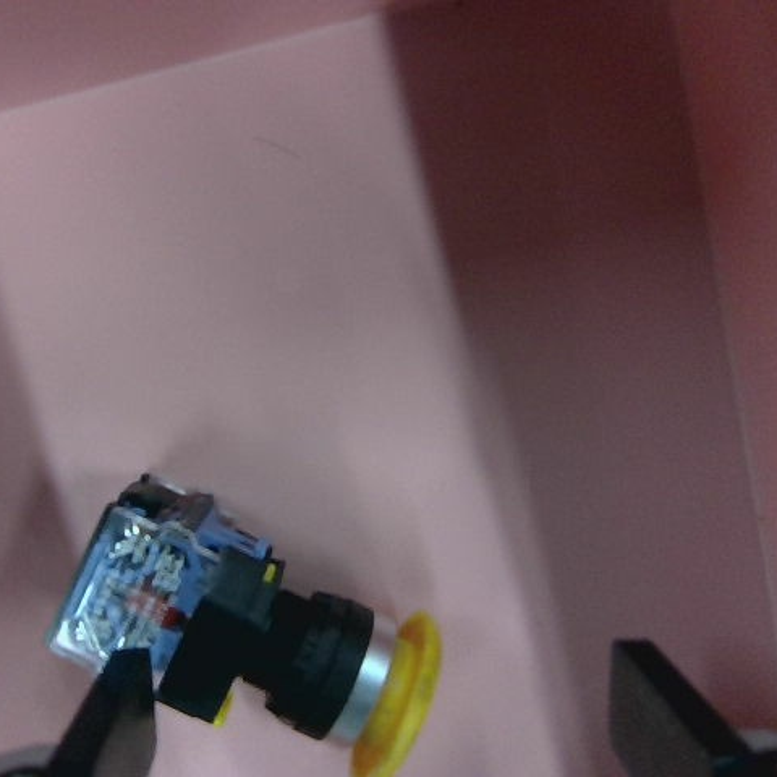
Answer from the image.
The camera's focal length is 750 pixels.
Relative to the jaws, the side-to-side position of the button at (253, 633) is 1.0 in left.
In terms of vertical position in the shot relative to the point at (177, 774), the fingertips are further up.
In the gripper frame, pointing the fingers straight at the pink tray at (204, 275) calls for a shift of 1.5 in left and 3.2 in up.
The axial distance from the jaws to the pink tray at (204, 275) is 0.6 in.
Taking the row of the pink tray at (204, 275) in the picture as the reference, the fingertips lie below it.
